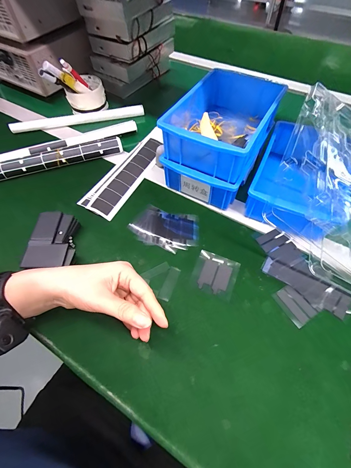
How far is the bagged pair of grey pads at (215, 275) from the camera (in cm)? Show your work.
Edges: (194, 267), (235, 282)
Physical size ≈ 6.3 cm
Size in pixels = √((235 − 194)² + (282 − 267)²) = 44 px
Focal length ≈ 230 px
Depth = focal length × physical size / size in pixels = 230 × 6.3 / 44 = 32.9 cm
